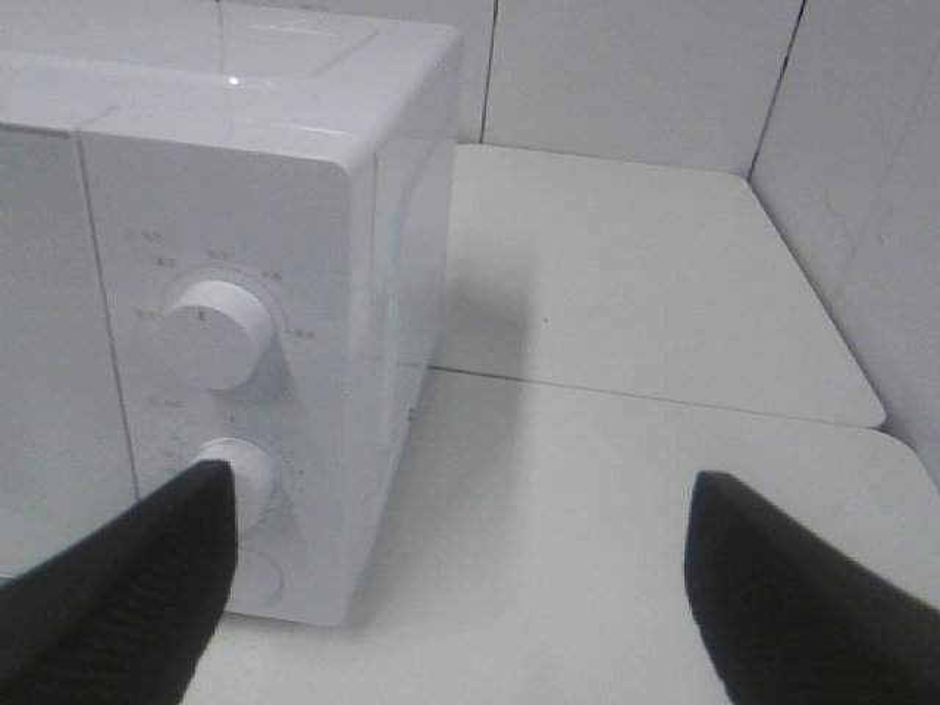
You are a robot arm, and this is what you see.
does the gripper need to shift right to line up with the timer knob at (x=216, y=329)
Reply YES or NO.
NO
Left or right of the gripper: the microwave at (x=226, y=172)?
left
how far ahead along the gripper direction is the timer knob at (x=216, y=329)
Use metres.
0.142 metres
